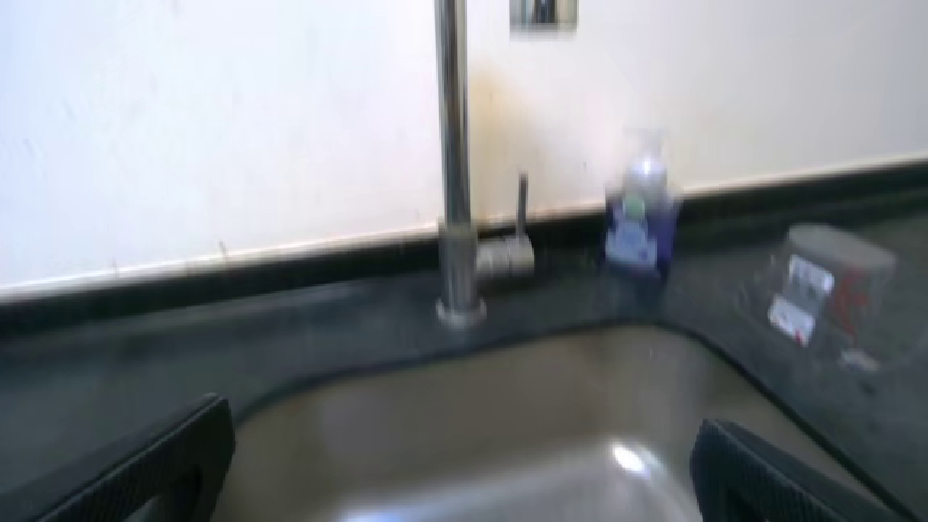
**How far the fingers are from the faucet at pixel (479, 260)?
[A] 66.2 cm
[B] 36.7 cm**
[B] 36.7 cm

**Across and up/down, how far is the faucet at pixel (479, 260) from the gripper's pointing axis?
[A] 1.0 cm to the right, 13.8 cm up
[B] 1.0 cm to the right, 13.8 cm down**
[B] 1.0 cm to the right, 13.8 cm down

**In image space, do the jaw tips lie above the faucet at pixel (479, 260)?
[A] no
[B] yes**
[A] no

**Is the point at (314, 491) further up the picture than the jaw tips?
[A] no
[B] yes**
[A] no

